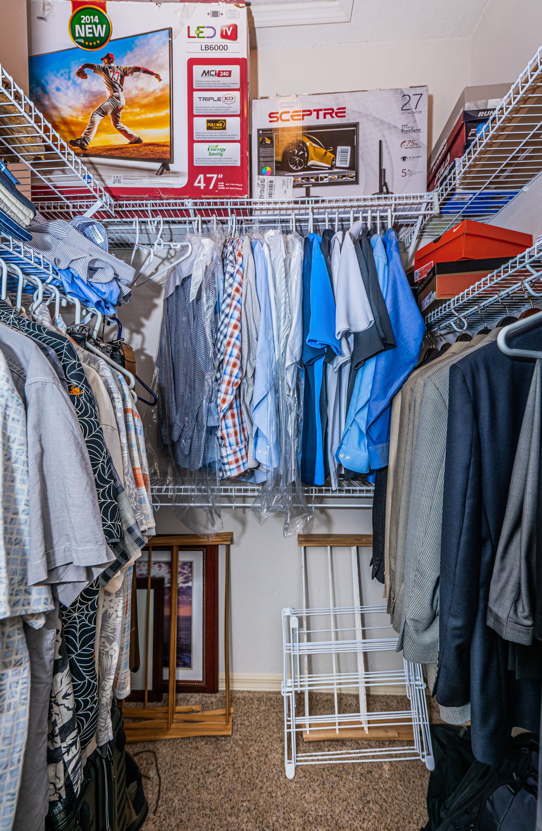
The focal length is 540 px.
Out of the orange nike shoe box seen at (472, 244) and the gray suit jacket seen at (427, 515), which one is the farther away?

The orange nike shoe box

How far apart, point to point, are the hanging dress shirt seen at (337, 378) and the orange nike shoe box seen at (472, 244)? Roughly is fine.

0.5 meters

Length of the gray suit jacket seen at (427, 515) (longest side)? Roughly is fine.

0.7 meters

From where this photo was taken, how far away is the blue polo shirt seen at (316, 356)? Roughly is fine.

1.6 meters

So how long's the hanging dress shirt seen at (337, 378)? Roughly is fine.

0.8 meters

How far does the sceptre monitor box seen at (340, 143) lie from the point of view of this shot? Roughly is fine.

1.9 meters

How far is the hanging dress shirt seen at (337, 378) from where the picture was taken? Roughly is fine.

1.7 meters

